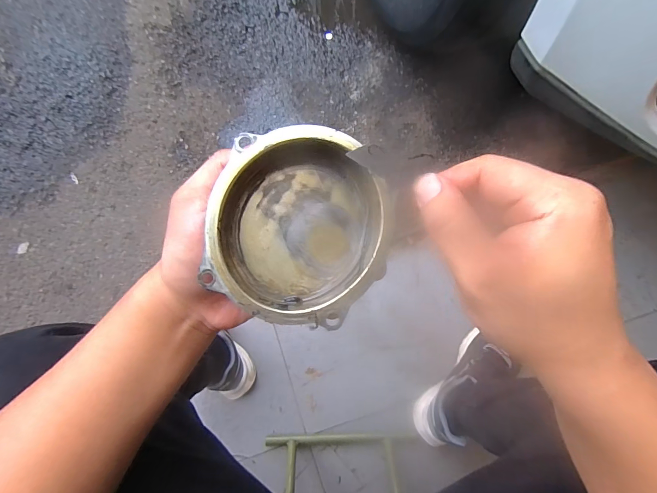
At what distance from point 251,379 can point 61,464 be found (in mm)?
555

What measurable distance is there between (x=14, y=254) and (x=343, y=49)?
3.177ft

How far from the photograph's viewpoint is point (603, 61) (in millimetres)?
413

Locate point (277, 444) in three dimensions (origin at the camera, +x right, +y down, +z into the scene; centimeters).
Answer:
(-10.3, 39.5, 70.0)

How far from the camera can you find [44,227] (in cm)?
81.6

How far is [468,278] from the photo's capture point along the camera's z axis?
164 mm

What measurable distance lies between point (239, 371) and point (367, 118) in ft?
2.137

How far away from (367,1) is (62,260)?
3.401 ft

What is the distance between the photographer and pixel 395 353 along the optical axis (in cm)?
74.0

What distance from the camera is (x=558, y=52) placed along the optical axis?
44.2 centimetres

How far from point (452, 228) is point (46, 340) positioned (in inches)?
12.94

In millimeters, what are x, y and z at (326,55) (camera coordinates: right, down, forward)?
(-7, -500, 875)

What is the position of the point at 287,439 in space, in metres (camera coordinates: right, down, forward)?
(-0.084, 0.384, 0.699)

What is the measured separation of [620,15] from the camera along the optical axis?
0.360m

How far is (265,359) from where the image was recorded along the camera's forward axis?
76.2 cm

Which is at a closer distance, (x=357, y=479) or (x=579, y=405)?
(x=579, y=405)

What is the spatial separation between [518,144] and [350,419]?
0.740 meters

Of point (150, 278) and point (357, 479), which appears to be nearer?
point (150, 278)

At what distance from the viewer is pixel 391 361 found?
0.739m

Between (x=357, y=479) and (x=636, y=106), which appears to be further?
(x=357, y=479)

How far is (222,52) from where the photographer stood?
871mm

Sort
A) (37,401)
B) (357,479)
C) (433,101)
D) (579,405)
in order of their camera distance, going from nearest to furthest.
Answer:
(579,405)
(37,401)
(357,479)
(433,101)

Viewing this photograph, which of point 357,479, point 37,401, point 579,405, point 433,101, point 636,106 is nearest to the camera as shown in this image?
point 579,405
